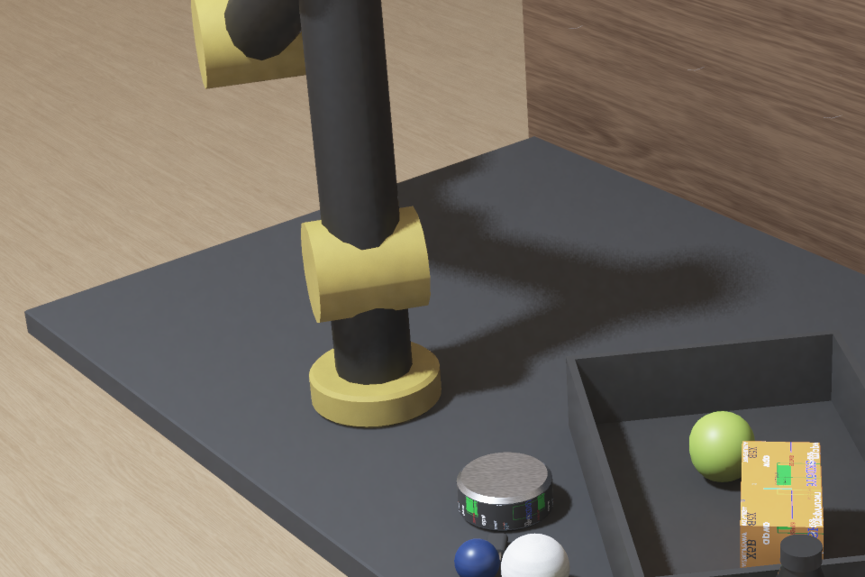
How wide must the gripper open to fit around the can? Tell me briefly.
The can: about 0.3 ft.
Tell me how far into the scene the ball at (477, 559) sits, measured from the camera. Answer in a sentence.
The depth is 5.5 ft.
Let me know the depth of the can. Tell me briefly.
Somewhere near 5.8 ft.
